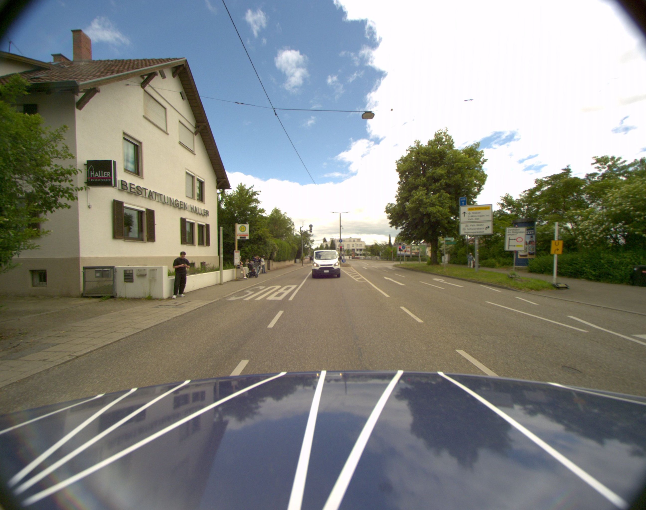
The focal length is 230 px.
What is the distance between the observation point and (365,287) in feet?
37.6

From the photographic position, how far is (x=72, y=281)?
318 inches

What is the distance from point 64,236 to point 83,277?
1.62 metres

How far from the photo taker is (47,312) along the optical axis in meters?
6.70

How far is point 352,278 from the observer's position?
1594 cm

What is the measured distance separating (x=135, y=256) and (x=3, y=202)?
7.01 meters

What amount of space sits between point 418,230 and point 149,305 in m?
23.0

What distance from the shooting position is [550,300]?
28.9 ft

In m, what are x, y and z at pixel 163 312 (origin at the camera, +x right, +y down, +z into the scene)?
(-4.88, 1.67, 6.87)

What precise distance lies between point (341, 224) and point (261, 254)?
832 inches

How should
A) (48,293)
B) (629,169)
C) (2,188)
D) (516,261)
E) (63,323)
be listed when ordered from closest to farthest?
(2,188), (63,323), (48,293), (629,169), (516,261)

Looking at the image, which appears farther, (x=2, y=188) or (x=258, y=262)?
(x=258, y=262)

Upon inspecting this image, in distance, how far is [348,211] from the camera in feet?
125

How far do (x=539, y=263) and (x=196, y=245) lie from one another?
78.0ft

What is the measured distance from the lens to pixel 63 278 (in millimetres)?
8069

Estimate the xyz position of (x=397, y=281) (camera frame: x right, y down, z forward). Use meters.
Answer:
(4.76, 1.54, 14.67)

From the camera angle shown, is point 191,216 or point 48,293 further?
point 191,216

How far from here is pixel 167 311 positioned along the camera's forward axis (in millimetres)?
7062

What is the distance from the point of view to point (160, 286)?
316 inches

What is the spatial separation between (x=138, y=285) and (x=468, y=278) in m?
17.6

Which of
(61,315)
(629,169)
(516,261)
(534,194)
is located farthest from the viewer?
(534,194)

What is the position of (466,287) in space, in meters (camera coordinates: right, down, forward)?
(7.65, 1.64, 12.20)

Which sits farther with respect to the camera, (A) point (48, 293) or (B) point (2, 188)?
(A) point (48, 293)
